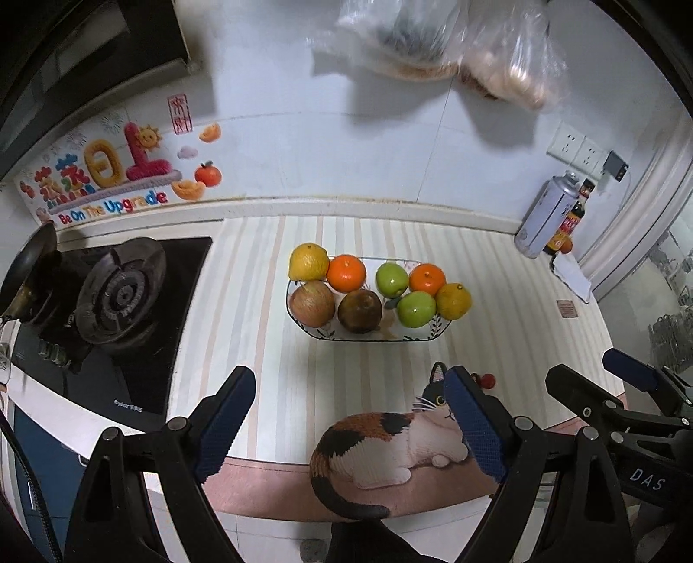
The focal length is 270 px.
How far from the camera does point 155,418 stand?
29.9 centimetres

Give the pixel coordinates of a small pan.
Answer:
(26, 270)

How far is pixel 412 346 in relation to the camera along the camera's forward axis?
1.354 ft

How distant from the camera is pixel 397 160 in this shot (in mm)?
458

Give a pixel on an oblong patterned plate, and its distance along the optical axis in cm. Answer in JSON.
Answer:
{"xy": [367, 337], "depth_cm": 39.7}

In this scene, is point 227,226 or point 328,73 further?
point 227,226

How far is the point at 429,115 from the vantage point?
37.2cm

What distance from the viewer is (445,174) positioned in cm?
48.2

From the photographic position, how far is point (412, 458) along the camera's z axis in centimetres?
31.5

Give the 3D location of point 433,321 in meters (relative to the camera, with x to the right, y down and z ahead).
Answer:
(0.143, 0.046, 0.429)

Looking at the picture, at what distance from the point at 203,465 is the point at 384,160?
51.6 cm

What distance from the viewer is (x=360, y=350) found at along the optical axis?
15.86 inches

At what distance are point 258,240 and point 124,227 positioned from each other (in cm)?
41.6

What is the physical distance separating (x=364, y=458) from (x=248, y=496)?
0.172 m

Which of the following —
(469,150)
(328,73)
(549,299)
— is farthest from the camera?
(549,299)

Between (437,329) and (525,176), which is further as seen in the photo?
(525,176)

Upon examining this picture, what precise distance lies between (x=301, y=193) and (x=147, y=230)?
1.341ft

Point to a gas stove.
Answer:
[118,295]

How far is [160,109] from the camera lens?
30.2cm

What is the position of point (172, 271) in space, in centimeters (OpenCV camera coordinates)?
(-35.3, -4.5, 44.9)
